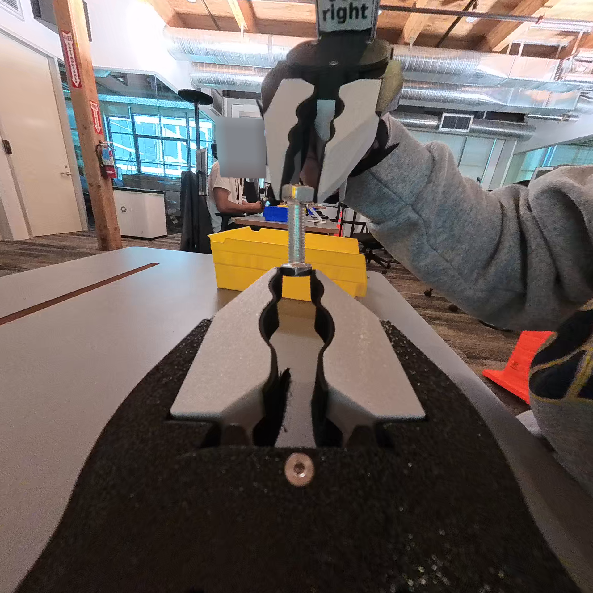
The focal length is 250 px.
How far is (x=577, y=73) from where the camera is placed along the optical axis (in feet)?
11.991

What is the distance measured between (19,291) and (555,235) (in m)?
0.716

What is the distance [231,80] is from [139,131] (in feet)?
6.756

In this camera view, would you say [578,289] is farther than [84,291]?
No

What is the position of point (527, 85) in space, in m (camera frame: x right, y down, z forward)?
(3.566, -3.266, 3.843)

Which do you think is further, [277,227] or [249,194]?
[249,194]

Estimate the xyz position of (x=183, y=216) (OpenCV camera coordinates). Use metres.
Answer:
(-0.950, -0.673, 2.088)

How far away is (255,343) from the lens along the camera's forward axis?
0.276 ft

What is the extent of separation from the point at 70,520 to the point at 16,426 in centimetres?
22.2

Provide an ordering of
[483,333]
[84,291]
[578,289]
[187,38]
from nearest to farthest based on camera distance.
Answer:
[578,289], [84,291], [483,333], [187,38]

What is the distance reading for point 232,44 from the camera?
3.745 meters

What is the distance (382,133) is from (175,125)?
20.648 ft

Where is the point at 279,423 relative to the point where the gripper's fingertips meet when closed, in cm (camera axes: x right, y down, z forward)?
(-1.4, 12.1, 5.5)

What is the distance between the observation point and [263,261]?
44.7 cm

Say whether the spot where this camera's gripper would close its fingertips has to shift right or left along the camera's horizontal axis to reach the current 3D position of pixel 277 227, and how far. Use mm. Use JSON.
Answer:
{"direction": "left", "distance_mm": 132}

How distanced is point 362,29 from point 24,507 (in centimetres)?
37.7

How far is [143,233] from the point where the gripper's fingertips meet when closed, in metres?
4.761

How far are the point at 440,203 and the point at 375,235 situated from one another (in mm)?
77

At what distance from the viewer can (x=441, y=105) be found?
15.265ft

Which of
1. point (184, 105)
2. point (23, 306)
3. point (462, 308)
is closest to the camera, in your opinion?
point (462, 308)

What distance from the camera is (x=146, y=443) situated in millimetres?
57

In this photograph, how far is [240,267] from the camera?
1.520 feet

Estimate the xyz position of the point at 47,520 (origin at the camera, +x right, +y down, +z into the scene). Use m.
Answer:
(-0.135, 0.122, 0.135)

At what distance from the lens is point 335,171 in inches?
5.14

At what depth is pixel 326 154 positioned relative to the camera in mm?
129

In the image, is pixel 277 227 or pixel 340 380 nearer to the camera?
pixel 340 380

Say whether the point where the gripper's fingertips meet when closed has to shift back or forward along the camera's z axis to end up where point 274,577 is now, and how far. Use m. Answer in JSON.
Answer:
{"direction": "back", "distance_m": 0.115}
